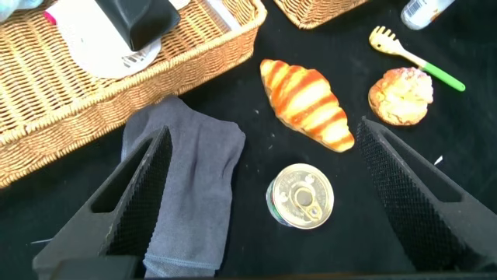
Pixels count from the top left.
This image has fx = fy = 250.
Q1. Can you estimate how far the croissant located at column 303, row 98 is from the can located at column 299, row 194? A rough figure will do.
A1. Approx. 112 mm.

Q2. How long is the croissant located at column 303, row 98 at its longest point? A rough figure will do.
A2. Approx. 125 mm.

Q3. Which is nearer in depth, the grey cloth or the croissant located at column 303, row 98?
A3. The grey cloth.

